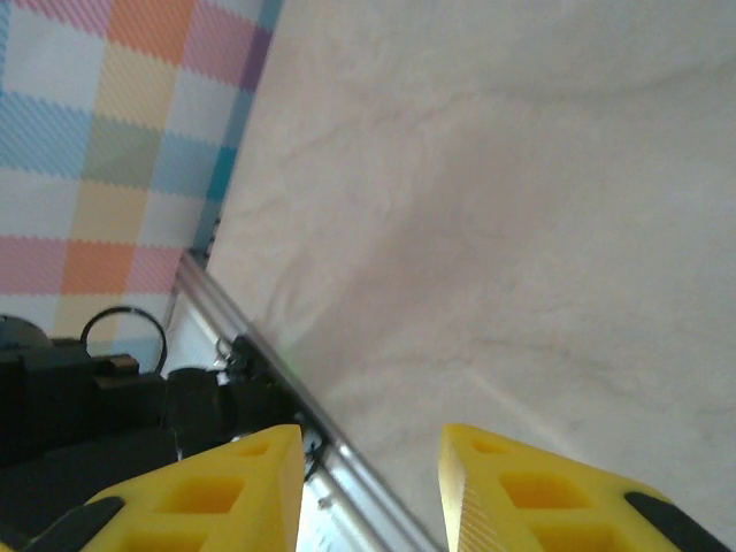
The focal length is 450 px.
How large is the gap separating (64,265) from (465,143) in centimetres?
55.7

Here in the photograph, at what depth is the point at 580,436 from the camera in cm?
30.5

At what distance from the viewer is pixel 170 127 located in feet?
2.019

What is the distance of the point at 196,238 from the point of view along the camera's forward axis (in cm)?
72.6

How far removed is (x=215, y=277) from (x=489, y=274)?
17.01 inches

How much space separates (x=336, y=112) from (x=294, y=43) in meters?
0.127

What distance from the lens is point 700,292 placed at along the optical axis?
10.29 inches

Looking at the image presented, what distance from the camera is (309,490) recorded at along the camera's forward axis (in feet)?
1.629

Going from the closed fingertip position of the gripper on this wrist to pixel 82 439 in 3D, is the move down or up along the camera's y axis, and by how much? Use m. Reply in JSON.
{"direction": "down", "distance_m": 0.021}

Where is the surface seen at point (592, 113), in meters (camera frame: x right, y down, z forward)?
(0.157, -0.112, 0.305)

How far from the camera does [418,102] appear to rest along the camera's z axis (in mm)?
408

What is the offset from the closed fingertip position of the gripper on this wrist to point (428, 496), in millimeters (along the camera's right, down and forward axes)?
(55, 154, 296)

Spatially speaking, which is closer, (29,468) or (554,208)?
(29,468)

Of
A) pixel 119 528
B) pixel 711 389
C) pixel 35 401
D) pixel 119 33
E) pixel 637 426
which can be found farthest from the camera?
pixel 119 33

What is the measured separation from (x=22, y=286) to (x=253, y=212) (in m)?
0.325

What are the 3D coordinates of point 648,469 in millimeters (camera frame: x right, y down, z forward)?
(177, 119, 277)

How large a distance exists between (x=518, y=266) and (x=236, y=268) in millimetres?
398

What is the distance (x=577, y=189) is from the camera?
31.1cm

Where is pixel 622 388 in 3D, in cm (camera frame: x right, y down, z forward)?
(16.7, 7.1, 28.8)

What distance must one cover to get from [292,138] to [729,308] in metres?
0.444

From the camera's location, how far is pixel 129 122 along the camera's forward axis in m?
0.580

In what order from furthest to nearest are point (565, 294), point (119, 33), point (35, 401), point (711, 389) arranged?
point (119, 33)
point (565, 294)
point (711, 389)
point (35, 401)

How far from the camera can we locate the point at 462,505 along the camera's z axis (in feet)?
0.238

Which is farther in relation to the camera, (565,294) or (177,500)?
(565,294)

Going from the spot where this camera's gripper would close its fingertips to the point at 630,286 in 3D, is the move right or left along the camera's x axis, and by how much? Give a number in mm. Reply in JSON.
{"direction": "right", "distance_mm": 170}

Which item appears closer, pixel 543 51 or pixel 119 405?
pixel 119 405

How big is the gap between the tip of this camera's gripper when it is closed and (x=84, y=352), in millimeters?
117
